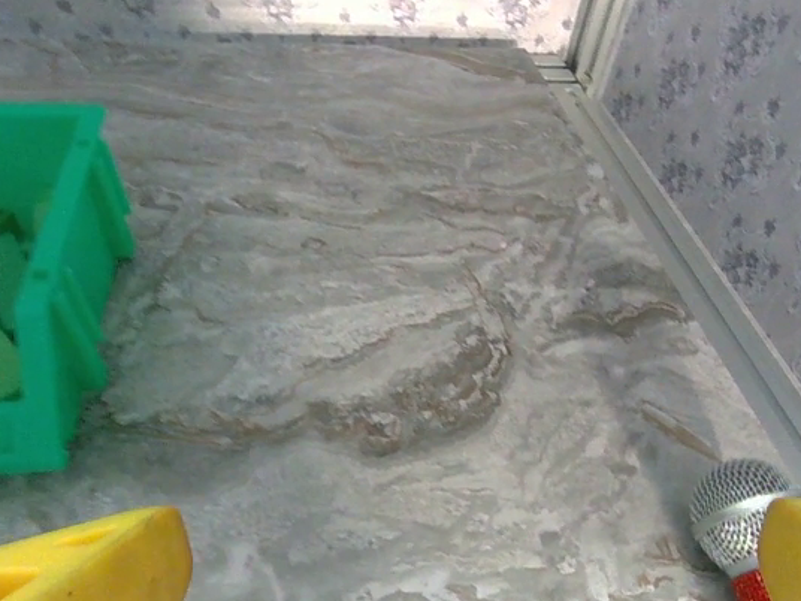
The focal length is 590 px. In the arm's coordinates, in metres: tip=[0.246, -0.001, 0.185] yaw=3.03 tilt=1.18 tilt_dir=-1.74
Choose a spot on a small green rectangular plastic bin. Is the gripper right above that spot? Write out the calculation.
Small green rectangular plastic bin: at (60, 236)
Spot straight below the gripper: below the image
Gap right in the image ≈ -0.162 m
Gap up in the image ≈ 0.152 m
Image right, in the arm's axes = (cos(yaw), sin(yaw)) = (cos(3.03), sin(3.03)) = (-0.994, 0.111)
Image up, in the arm's axes = (-sin(yaw), cos(yaw)) = (-0.111, -0.994)
Move = gap right · image right + gap up · image up = -0.162 · (-0.994, 0.111) + 0.152 · (-0.111, -0.994) = (0.144, -0.169) m
New position = tip + move = (0.246, -0.001) + (0.144, -0.169) = (0.390, -0.170) m
Length of the move = √(0.144² + (-0.169)²) = 0.222 m
Lined up (within 0.02 m)? 0.222 ≥ 0.02, so no
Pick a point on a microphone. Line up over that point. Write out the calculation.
Microphone: at (731, 498)
Spot straight below the gripper: below the image
Gap right in the image ≈ 0.130 m
Gap up in the image ≈ 0.069 m
Image right, in the arm's axes = (cos(yaw), sin(yaw)) = (cos(3.03), sin(3.03)) = (-0.994, 0.111)
Image up, in the arm's axes = (-sin(yaw), cos(yaw)) = (-0.111, -0.994)
Move = gap right · image right + gap up · image up = 0.130 · (-0.994, 0.111) + 0.069 · (-0.111, -0.994) = (-0.137, -0.054) m
New position = tip + move = (0.246, -0.001) + (-0.137, -0.054) = (0.109, -0.055) m
Length of the move = √((-0.137)² + (-0.054)²) = 0.147 m
Lined up before the move (within 0.02 m)? 0.147 ≥ 0.02, so no
